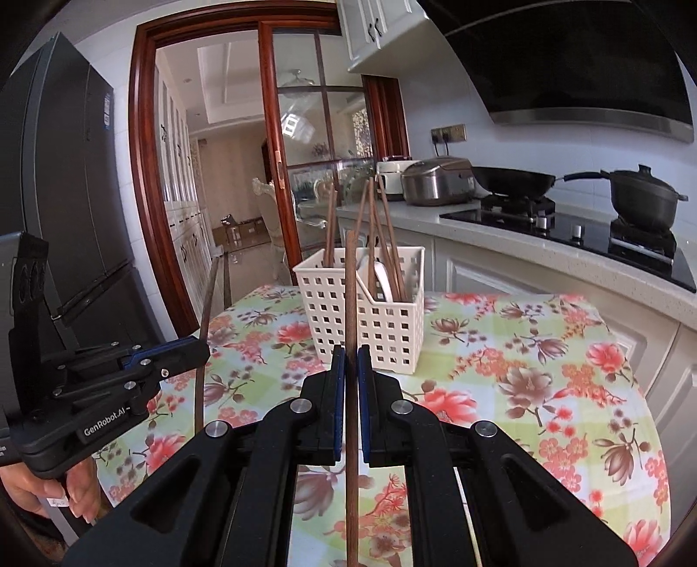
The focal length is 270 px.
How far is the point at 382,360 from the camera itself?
34.2cm

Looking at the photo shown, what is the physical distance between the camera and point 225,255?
4.359m

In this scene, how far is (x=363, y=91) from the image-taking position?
4.701 feet

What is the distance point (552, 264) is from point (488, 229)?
21.5 cm

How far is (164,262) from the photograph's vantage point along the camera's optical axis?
120.0 centimetres

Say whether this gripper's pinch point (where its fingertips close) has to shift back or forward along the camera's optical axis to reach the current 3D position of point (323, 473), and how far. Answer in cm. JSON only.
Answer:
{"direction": "forward", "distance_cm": 8.8}

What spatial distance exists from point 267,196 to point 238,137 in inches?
156.08

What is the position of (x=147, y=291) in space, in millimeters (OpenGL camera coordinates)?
(-1089, -17, -1142)

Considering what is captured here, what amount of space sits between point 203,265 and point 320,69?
230.4cm

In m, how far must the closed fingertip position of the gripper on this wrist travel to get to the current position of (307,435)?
0.060

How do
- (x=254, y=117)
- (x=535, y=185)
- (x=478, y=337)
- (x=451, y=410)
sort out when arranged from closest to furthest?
(x=451, y=410), (x=478, y=337), (x=535, y=185), (x=254, y=117)

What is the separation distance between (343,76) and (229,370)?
1773 mm

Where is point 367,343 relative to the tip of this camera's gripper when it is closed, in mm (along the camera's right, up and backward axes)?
(21, -32, -206)

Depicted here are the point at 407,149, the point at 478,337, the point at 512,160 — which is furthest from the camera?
the point at 407,149

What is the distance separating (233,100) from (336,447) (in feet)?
16.824

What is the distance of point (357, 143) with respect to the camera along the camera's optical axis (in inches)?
61.83

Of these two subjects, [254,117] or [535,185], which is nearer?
[535,185]

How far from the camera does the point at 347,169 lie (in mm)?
1596

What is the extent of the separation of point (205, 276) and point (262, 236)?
2.719m

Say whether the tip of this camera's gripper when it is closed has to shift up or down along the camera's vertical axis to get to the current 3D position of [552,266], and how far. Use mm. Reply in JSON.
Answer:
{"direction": "up", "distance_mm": 82}

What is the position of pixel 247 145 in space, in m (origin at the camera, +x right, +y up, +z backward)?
(-2.299, 3.164, -5.068)

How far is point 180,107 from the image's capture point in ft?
7.274

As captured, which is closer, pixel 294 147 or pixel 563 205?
pixel 563 205

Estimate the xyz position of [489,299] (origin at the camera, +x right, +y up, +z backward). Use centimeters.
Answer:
(27.4, -2.2, -48.2)

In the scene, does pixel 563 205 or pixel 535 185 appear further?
pixel 563 205

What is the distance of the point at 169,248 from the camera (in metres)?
1.230

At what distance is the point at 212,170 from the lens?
4883 mm
